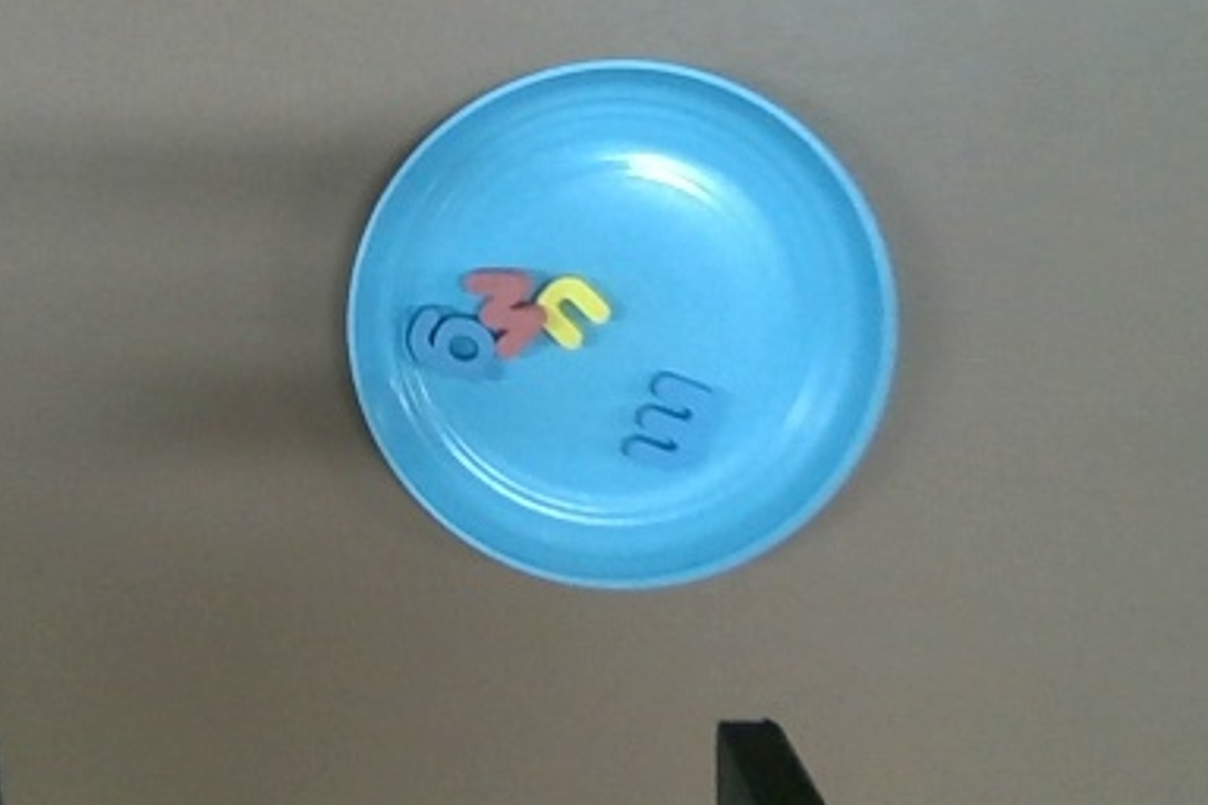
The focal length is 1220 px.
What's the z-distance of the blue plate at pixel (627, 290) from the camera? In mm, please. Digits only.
458

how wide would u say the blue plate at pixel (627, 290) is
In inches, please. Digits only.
7.7

